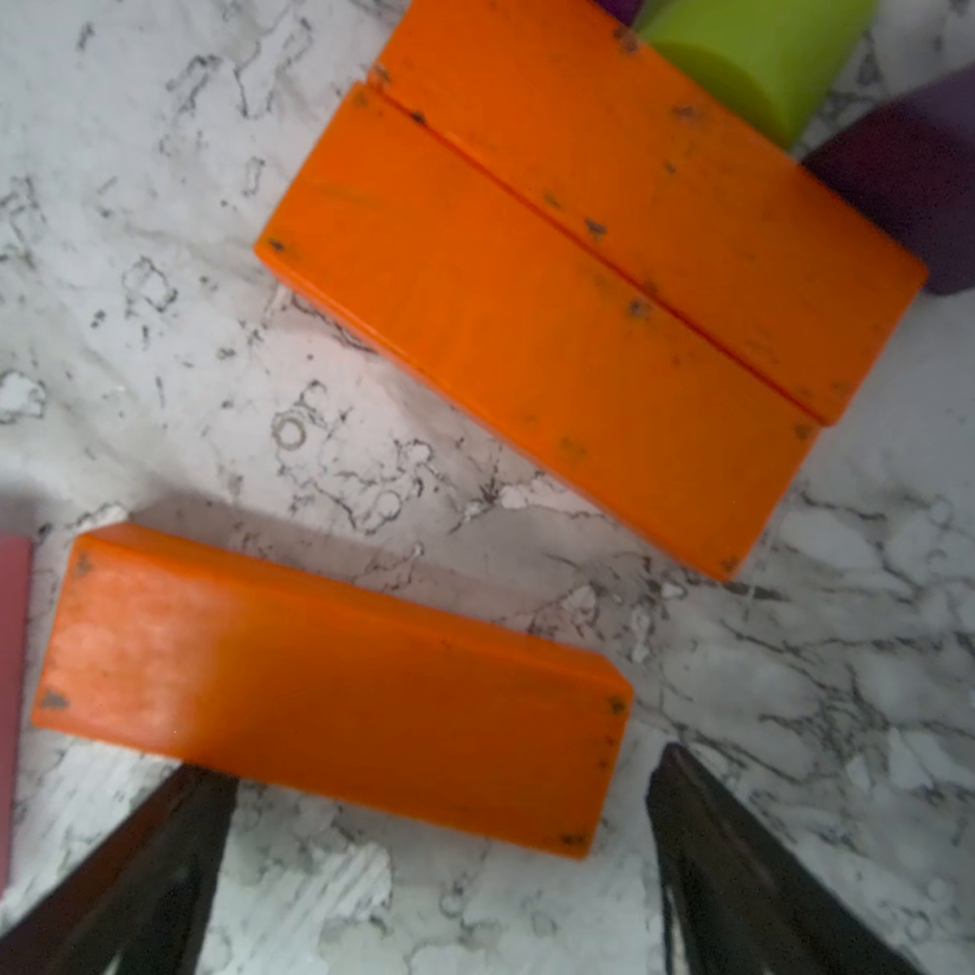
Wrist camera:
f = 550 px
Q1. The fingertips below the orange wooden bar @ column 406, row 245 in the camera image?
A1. Yes.

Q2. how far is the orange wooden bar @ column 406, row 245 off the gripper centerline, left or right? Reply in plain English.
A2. The TCP must translate sideways to align with the orange wooden bar @ column 406, row 245, by 7 millimeters left.

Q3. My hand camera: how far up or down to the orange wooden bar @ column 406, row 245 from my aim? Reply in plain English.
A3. In the eye-in-hand camera, the up/down gap between the gripper's aim and the orange wooden bar @ column 406, row 245 is 80 millimeters up.

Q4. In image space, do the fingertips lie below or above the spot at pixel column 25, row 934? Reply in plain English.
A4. The fingertips appear above the spot at pixel column 25, row 934 in the picture.

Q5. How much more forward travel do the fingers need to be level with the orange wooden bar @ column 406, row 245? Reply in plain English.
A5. Looking down the gripper's axis, the fingertips are behind the orange wooden bar @ column 406, row 245 by 25 millimeters.

